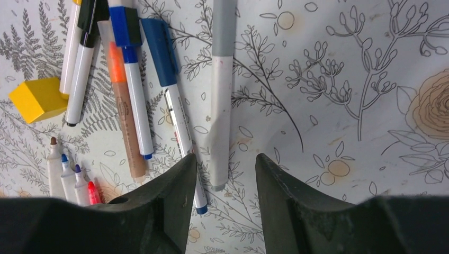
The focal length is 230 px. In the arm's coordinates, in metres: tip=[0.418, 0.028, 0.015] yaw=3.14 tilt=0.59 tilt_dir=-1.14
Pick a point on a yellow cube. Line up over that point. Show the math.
Yellow cube: pixel (39, 103)
Where the gripper would land: (230, 150)
Error right in the picture ≈ -0.136 m
Error up in the picture ≈ 0.031 m
Picture right, in the arm's axes = (cos(yaw), sin(yaw)) = (cos(3.14), sin(3.14)) = (-1.000, 0.002)
Picture up, in the arm's axes = (-sin(yaw), cos(yaw)) = (-0.002, -1.000)
Move = error right × picture right + error up × picture up = -0.136 × (-1.000, 0.002) + 0.031 × (-0.002, -1.000) = (0.136, -0.031) m
Goal = tip + move = (0.418, 0.028) + (0.136, -0.031) = (0.554, -0.003) m
Length of the move = √(0.136² + (-0.031)²) = 0.139 m
Lined up already (within 0.02 m)? 0.139 ≥ 0.02, so no
